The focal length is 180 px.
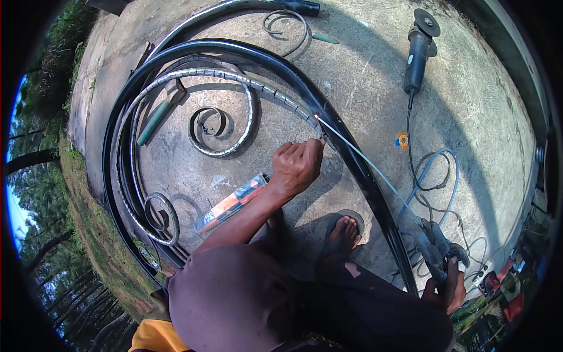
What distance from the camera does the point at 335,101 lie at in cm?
41.8

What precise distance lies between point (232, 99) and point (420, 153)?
561mm

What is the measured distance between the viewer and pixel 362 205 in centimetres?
47.3

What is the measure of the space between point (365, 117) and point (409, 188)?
25.5 cm

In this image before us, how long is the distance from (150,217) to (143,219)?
5.84 inches

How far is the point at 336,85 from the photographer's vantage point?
1.339 ft

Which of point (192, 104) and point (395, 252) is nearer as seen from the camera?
point (395, 252)

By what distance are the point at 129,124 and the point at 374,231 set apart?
0.947m

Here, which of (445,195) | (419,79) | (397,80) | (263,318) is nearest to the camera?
(263,318)

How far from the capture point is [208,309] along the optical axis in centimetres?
8.8

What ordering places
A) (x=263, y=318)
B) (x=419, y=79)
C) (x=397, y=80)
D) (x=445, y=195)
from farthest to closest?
(x=445, y=195) → (x=397, y=80) → (x=419, y=79) → (x=263, y=318)

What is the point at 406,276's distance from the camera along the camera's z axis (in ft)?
1.390

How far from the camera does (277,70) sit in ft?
1.066

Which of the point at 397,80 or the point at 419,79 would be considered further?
the point at 397,80

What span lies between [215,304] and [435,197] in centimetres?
66.7

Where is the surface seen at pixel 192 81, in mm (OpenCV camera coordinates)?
(-276, -277, 442)

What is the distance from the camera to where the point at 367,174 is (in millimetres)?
354

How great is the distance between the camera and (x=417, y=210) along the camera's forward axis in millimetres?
461

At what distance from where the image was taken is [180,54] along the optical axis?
33.7 centimetres

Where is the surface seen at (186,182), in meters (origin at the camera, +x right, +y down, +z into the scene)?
(-0.313, 0.030, 0.517)

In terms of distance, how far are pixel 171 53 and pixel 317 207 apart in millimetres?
597

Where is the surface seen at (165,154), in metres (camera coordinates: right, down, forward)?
(-0.398, -0.060, 0.507)
